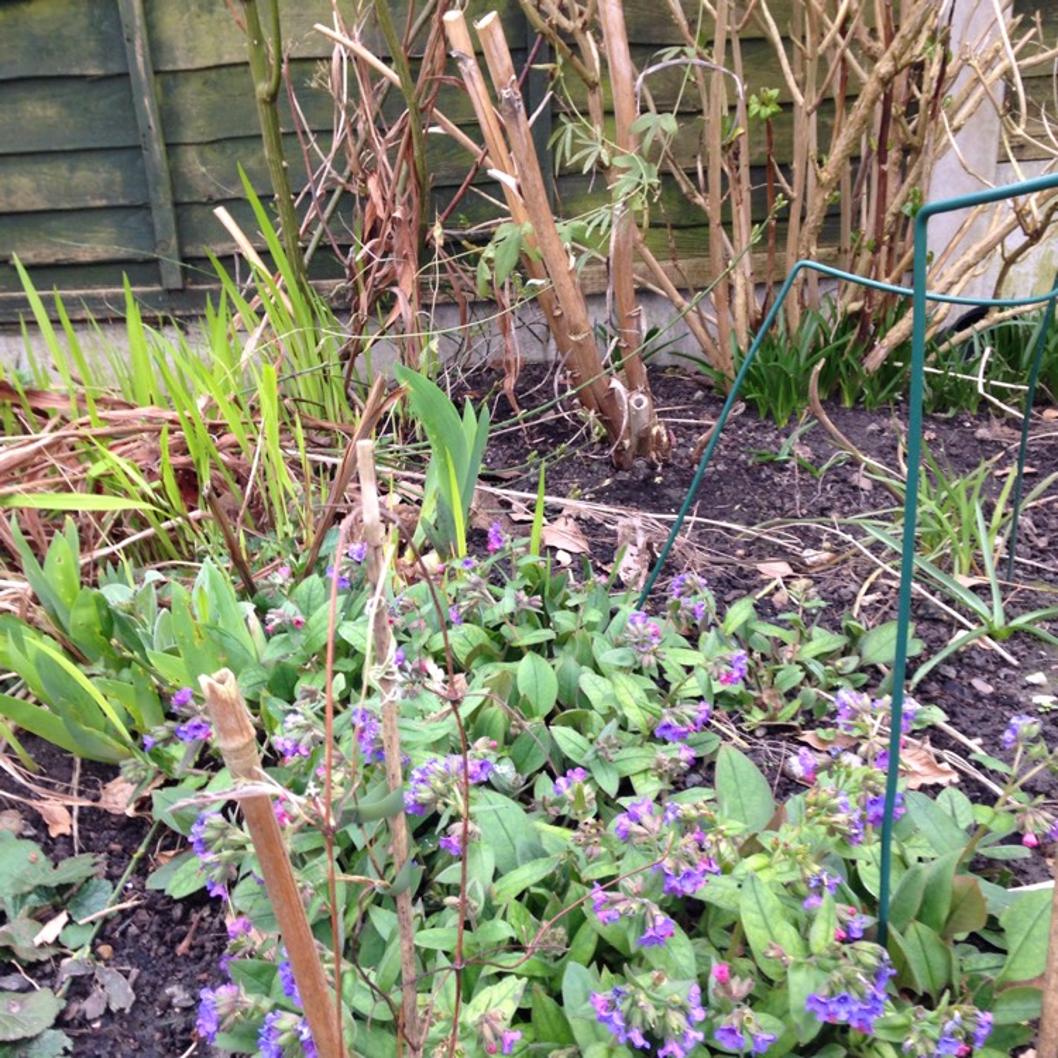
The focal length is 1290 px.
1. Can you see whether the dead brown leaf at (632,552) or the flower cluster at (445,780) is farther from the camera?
dead brown leaf
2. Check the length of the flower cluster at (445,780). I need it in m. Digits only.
0.072
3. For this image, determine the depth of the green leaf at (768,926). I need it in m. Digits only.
0.823
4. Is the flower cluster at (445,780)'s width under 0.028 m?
No
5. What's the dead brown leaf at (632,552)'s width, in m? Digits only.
0.034
